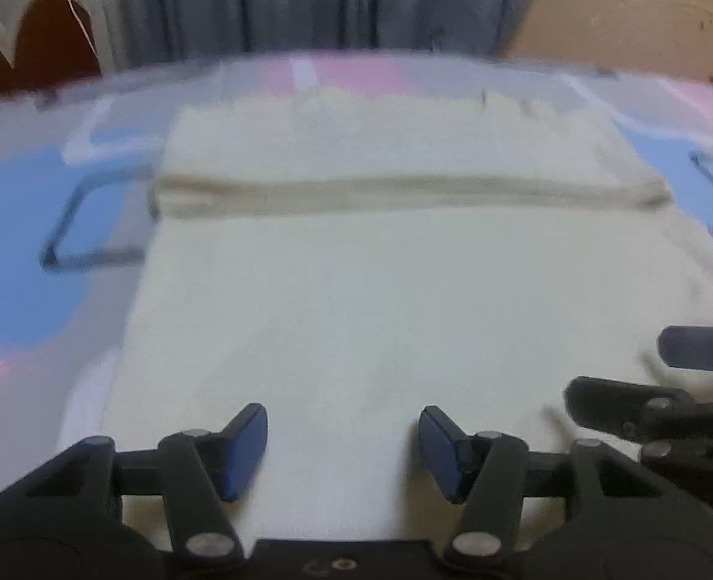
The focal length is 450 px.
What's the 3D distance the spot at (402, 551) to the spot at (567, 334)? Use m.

0.170 m

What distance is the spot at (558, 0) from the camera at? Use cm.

117.9 cm

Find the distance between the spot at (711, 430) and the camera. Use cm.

8.3 cm

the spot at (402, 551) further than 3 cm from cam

yes

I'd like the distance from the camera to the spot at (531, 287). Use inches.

8.8 in

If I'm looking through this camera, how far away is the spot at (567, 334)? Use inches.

7.9 in

